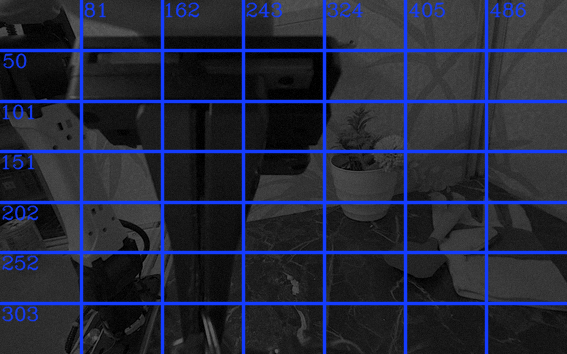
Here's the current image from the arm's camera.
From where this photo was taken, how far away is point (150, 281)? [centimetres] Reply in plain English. 50.6 centimeters.
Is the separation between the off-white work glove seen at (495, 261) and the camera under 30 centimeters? No
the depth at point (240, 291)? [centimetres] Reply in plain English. 48.7 centimeters or so.
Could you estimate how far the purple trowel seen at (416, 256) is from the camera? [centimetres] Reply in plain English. Looks like 50.6 centimeters.
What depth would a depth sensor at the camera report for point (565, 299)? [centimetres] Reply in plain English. Estimated at 42.3 centimeters.
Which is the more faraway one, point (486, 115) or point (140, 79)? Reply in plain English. Point (486, 115).
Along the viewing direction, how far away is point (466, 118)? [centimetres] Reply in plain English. 75.5 centimeters, roughly.
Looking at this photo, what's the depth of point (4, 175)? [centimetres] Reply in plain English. Close to 164.2 centimeters.
